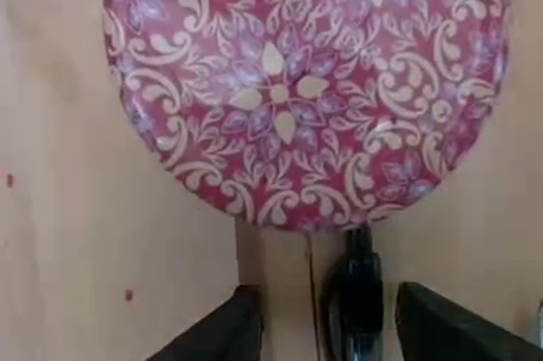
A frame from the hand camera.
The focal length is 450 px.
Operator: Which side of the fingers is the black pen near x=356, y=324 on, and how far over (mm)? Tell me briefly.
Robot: For the black pen near x=356, y=324: 6 mm right.
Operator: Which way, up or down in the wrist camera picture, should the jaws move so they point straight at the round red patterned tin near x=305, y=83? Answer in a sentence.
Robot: I'd say up.
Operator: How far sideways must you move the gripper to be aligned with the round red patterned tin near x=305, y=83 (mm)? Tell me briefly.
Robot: Best guess: 8 mm left.
